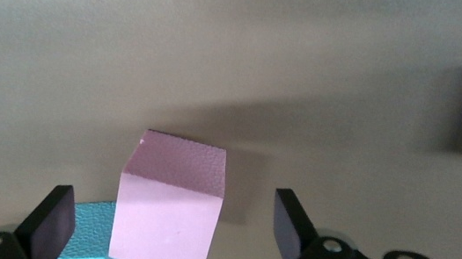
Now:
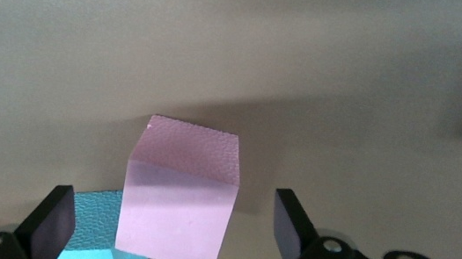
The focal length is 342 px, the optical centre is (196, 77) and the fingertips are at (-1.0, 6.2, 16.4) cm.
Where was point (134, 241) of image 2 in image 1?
[126, 249]
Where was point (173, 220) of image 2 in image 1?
[163, 230]
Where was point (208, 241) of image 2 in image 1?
[195, 250]
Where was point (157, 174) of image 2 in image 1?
[148, 186]
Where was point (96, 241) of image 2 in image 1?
[91, 249]
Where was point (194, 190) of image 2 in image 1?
[181, 202]
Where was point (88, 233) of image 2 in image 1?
[83, 243]
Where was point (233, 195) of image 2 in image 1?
[218, 206]
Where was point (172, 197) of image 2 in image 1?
[162, 208]
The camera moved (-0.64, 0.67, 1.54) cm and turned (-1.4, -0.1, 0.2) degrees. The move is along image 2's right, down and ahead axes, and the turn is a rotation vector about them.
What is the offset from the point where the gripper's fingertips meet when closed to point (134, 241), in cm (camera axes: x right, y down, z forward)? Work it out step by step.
Same point in image 1: (126, 249)
Lens distortion: small
Corrected for the turn = (126, 249) rotated by (1.4, 0.1, -0.2) degrees = (128, 239)
Disparity in x = 128 − 134 = -6 px, too small to triangulate
Estimated depth ≈ 19.3 cm
Right of the camera = (x − centre x) × depth / focal length = (134 − 196) × 19.3 / 342 = -3.5 cm
Down from the camera = (y − centre y) × depth / focal length = (241 − 77) × 19.3 / 342 = 9.3 cm
Offset = (right, down, depth) − fingertips = (-3.5, 9.3, 19.3) − (-1.0, 6.2, 16.4) = (-2.5, 3.1, 2.9) cm
Between the fingers? no
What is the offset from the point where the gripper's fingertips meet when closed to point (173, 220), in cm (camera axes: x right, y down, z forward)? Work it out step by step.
Same point in image 1: (163, 230)
Lens distortion: small
Corrected for the turn = (163, 230) rotated by (1.4, 0.1, -0.2) degrees = (164, 220)
Disparity in x = 164 − 173 = -9 px, too small to triangulate
Estimated depth ≈ 18.6 cm
Right of the camera = (x − centre x) × depth / focal length = (173 − 196) × 18.6 / 342 = -1.3 cm
Down from the camera = (y − centre y) × depth / focal length = (220 − 77) × 18.6 / 342 = 7.8 cm
Offset = (right, down, depth) − fingertips = (-1.3, 7.8, 18.6) − (-1.0, 6.2, 16.4) = (-0.3, 1.6, 2.2) cm
Between the fingers? no
